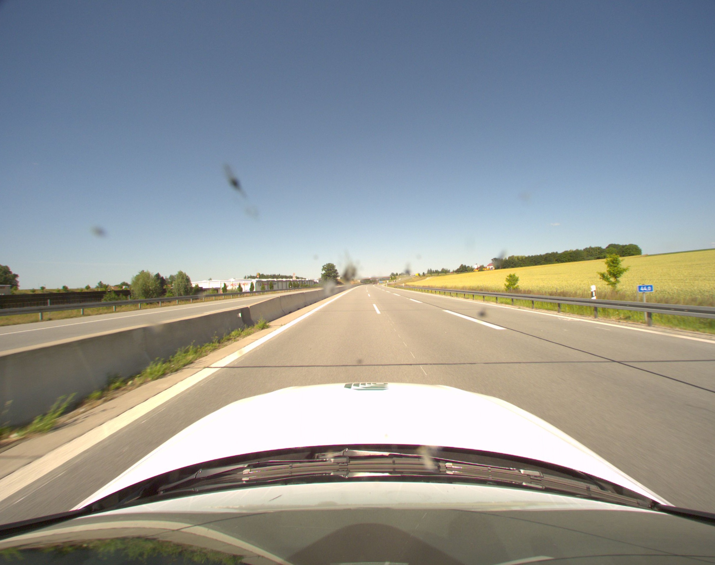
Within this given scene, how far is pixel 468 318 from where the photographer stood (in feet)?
36.7

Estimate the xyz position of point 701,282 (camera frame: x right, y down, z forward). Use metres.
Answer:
(31.74, 0.10, 25.08)

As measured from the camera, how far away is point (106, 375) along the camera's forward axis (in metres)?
4.10

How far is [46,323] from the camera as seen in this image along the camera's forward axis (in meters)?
13.0

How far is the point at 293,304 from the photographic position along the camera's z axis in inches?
644

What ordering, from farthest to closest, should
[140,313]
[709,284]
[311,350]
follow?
[709,284]
[140,313]
[311,350]

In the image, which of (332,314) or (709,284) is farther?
(709,284)

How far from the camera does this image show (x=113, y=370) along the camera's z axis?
4.25 m

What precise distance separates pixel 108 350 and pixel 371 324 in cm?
702

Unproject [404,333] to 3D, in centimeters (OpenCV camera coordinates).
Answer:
(127, 154, 802)

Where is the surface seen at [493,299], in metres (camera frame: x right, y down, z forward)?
(10.88, 1.54, 22.28)

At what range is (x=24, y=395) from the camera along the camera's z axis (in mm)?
3150

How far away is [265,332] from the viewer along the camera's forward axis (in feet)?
28.5

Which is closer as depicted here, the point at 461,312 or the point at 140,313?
the point at 461,312

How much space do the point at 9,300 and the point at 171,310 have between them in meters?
68.2

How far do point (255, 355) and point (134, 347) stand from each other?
2086mm

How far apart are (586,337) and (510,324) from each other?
236cm

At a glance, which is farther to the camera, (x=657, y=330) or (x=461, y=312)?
(x=461, y=312)

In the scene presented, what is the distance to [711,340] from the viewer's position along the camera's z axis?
6.52 metres

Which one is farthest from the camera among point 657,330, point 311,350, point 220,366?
point 657,330

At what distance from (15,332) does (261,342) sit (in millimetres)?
11193

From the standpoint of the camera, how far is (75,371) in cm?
377

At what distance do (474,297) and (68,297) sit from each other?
90.2m
